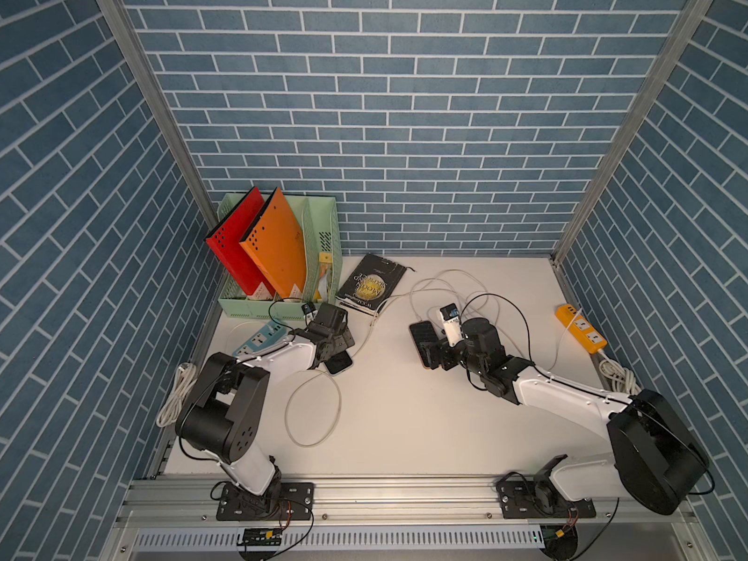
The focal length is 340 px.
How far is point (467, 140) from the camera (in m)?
0.938
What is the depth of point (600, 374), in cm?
96.9
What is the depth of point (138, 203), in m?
0.793
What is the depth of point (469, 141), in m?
0.943
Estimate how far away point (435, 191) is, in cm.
106.4
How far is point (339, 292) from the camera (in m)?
1.096
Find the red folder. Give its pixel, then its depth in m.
(223, 241), 0.876 m
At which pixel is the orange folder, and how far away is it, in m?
(269, 242), 0.866 m
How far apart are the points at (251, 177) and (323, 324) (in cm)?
55.6
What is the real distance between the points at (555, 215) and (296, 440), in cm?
104.4
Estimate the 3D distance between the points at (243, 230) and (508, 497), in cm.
87.4
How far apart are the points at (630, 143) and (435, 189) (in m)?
0.530
